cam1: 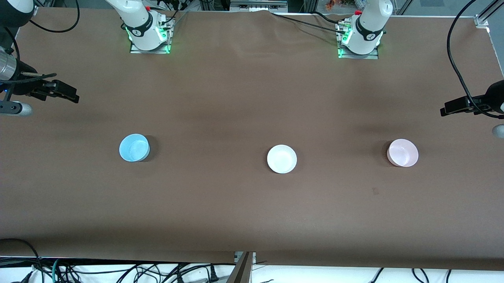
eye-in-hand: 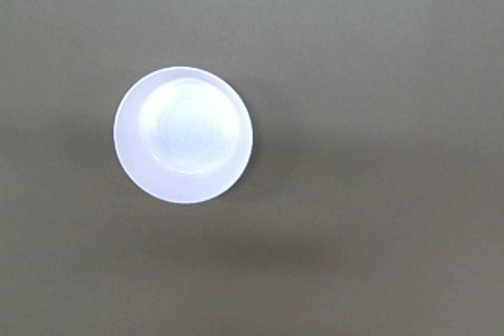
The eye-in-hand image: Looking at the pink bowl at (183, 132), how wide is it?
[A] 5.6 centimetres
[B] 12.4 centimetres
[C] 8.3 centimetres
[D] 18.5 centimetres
[B]
